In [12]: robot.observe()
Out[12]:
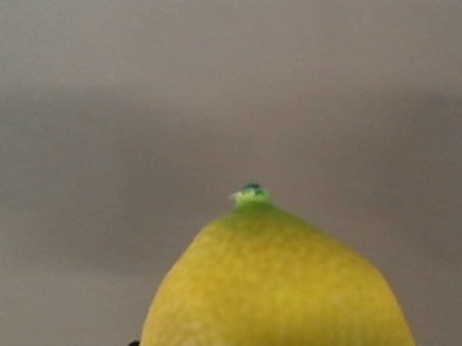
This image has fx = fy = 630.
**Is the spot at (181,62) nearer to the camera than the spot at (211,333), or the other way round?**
the spot at (211,333)

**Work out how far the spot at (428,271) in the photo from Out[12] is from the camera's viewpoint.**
27.4 centimetres

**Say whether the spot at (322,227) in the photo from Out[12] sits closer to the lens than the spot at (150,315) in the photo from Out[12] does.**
no

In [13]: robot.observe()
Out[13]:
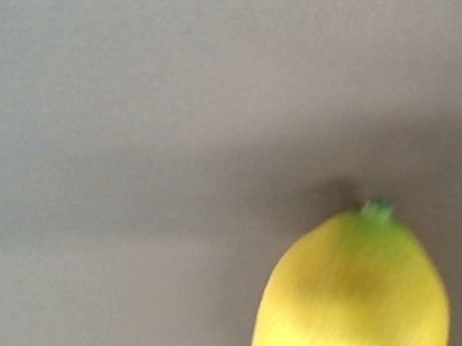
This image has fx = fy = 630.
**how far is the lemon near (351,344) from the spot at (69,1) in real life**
14.0 centimetres

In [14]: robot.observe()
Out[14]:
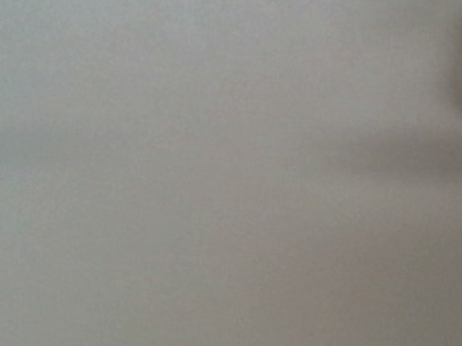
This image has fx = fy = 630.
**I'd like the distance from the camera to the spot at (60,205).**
51.5 centimetres

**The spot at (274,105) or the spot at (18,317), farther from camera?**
the spot at (18,317)

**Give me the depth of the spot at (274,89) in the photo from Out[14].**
44.8 centimetres

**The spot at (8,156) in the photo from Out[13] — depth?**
24.6 centimetres

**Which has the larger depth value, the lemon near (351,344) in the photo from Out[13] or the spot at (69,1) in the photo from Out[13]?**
the spot at (69,1) in the photo from Out[13]

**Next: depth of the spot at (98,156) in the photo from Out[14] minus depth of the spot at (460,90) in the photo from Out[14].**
7.6 centimetres

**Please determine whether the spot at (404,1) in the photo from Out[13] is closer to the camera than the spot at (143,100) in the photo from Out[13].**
yes

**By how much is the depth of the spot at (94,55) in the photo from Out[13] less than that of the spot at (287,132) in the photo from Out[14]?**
24.0 centimetres

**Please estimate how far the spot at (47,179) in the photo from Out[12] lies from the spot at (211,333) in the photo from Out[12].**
16.5 centimetres

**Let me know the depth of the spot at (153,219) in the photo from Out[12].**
27.1 centimetres

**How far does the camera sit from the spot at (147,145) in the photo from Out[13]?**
22.8 centimetres

